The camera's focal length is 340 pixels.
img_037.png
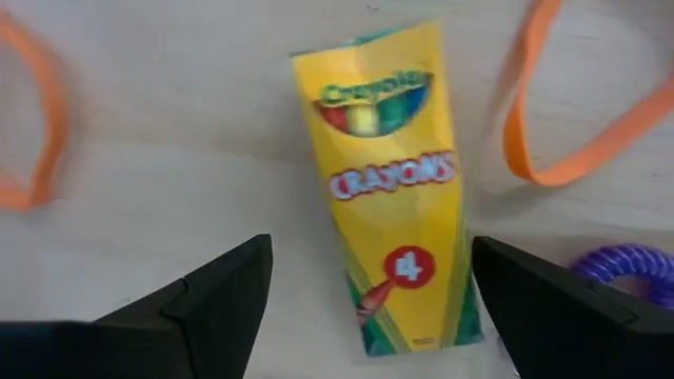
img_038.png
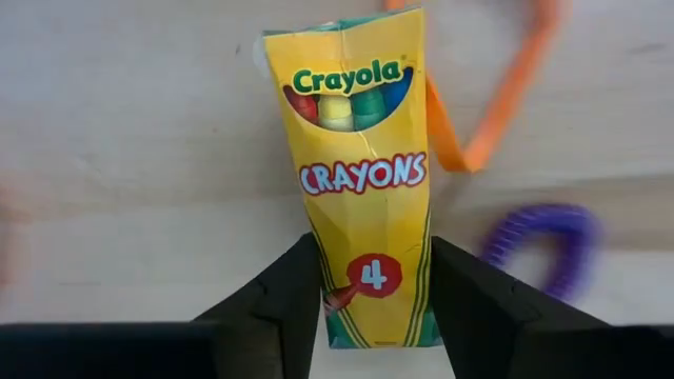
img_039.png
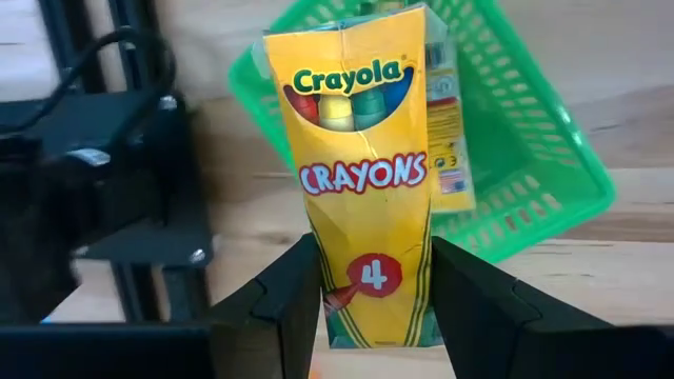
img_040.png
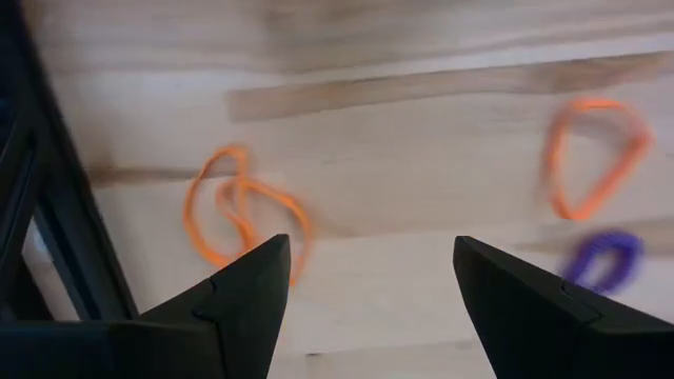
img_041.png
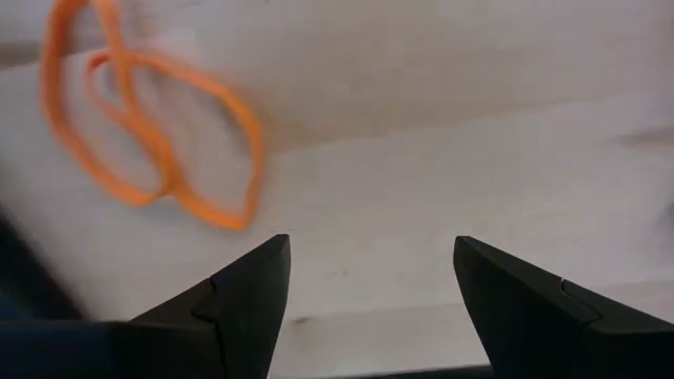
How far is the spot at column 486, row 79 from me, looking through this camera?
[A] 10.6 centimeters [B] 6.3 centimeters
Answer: A
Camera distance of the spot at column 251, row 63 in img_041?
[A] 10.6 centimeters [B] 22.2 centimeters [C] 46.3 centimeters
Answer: A
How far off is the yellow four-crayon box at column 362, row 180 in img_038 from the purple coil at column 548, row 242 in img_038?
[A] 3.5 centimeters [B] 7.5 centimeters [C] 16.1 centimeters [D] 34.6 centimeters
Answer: B
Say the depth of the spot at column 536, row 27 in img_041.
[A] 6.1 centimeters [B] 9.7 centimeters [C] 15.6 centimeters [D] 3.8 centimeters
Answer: B
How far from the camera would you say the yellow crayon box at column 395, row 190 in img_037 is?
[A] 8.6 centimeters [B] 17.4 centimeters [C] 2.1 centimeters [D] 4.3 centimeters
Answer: A
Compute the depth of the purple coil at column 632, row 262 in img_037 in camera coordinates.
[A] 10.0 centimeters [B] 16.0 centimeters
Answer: A
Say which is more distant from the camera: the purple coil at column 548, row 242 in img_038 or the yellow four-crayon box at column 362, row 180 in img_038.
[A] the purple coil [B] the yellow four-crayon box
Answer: A
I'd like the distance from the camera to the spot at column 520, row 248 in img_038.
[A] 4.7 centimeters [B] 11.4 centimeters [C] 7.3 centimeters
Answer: B
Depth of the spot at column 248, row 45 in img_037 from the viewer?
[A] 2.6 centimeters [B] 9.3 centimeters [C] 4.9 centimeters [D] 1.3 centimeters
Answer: B
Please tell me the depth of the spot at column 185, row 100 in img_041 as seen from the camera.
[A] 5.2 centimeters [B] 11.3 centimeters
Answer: B
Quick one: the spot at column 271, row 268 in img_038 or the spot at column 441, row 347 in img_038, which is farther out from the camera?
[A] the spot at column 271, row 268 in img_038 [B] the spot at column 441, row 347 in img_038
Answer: B
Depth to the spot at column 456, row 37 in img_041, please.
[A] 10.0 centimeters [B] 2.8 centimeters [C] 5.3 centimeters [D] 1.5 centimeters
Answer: A
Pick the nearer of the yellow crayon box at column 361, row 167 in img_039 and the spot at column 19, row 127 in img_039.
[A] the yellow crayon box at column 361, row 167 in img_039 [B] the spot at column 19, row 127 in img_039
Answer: A
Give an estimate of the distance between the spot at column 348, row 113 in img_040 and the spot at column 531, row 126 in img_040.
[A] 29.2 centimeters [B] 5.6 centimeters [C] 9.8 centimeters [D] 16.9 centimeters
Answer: C
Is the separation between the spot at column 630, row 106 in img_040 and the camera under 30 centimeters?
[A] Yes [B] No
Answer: A
